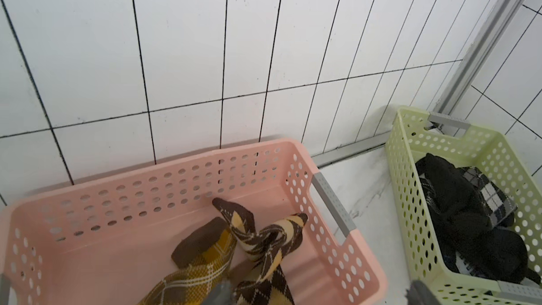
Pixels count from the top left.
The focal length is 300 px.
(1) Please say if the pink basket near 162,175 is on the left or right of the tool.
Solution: left
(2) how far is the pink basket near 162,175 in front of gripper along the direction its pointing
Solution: 8.2 in
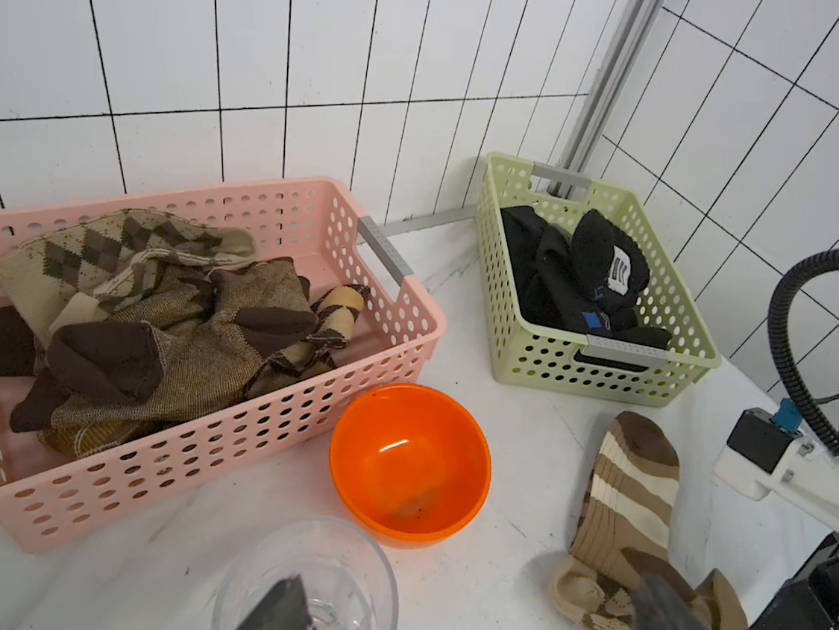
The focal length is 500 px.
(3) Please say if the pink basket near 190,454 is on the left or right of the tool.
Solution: left
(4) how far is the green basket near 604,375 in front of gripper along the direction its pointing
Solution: 13.4 in
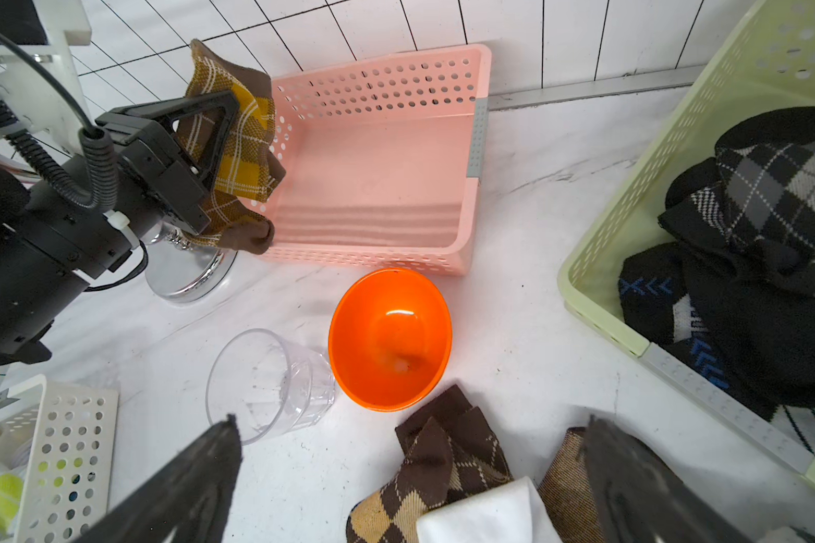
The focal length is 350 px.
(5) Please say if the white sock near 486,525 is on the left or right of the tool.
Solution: right
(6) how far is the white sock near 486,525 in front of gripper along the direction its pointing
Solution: 2.7 in
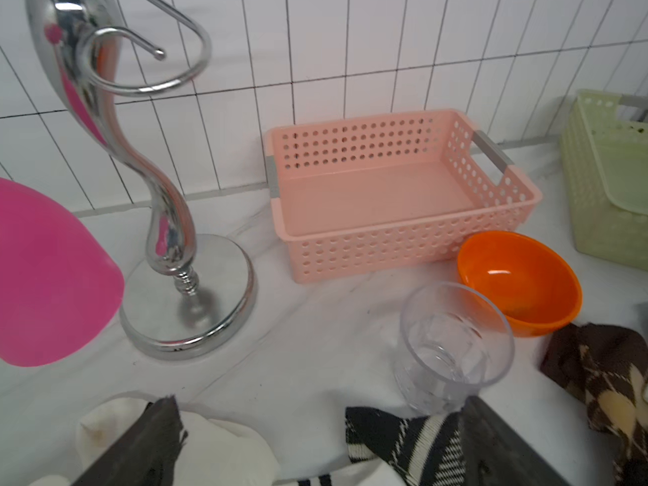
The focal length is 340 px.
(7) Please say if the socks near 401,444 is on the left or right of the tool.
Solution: right
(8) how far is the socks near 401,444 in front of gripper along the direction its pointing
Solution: 3.6 in
